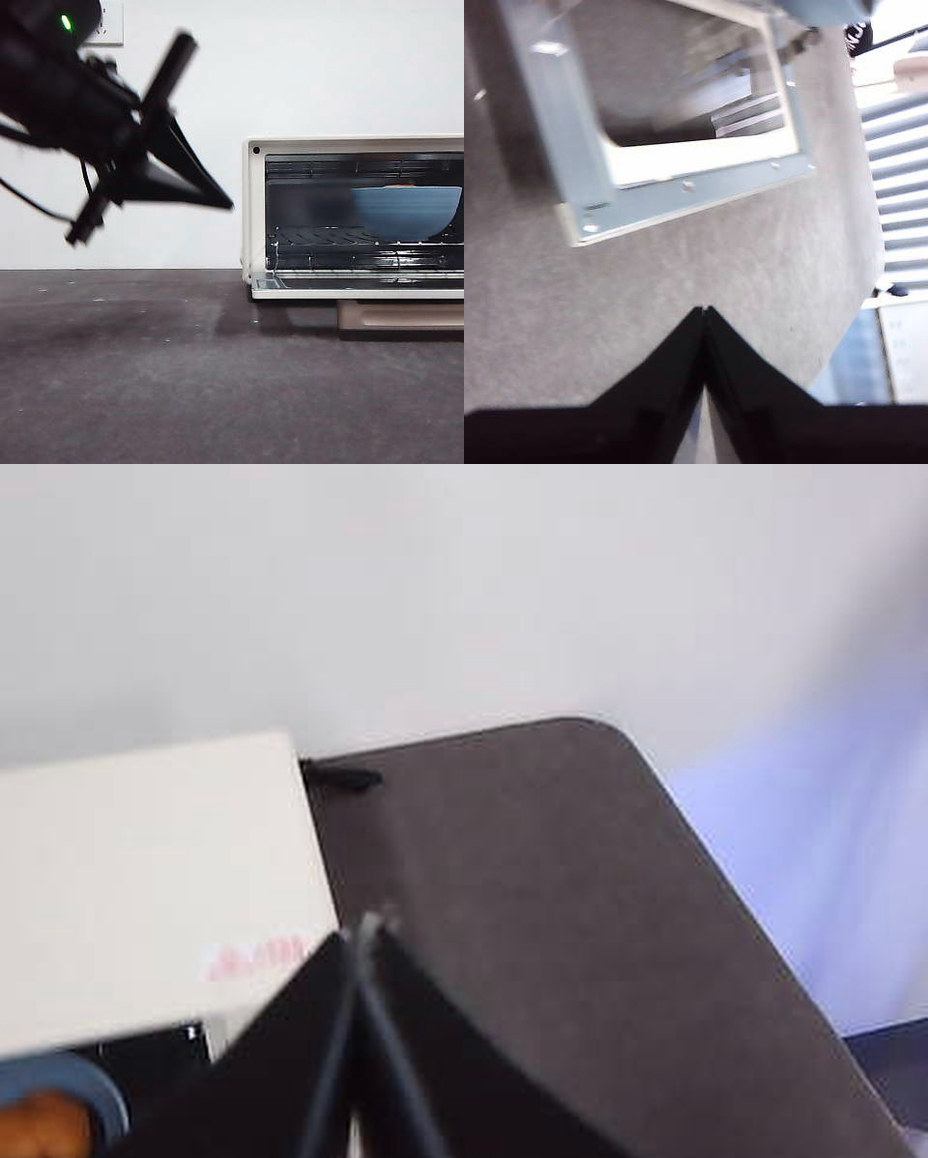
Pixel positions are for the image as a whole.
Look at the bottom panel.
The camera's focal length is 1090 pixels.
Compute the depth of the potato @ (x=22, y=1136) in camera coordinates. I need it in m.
0.52 metres, roughly.

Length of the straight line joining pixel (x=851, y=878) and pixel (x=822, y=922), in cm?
~8 centimetres

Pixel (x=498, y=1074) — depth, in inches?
Pixel (x=498, y=1074) sits about 4 inches away.

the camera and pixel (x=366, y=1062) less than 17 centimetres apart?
Yes.

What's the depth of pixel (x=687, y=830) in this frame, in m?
It's 0.91 metres away.

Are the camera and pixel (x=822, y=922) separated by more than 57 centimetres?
Yes.

